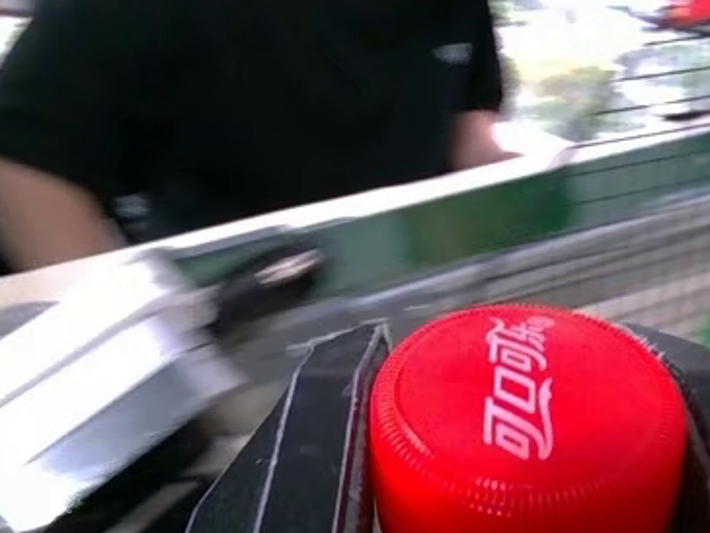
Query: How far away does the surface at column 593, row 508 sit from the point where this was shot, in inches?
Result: 2.4 inches
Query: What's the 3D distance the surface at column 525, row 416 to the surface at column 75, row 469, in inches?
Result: 3.0 inches
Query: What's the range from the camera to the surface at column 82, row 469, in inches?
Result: 4.5 inches
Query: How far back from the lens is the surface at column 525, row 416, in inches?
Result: 2.6 inches
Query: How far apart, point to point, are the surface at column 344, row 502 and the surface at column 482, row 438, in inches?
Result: 0.5 inches
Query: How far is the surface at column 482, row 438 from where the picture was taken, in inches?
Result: 2.5 inches
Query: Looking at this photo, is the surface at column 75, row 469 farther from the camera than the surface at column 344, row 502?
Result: yes
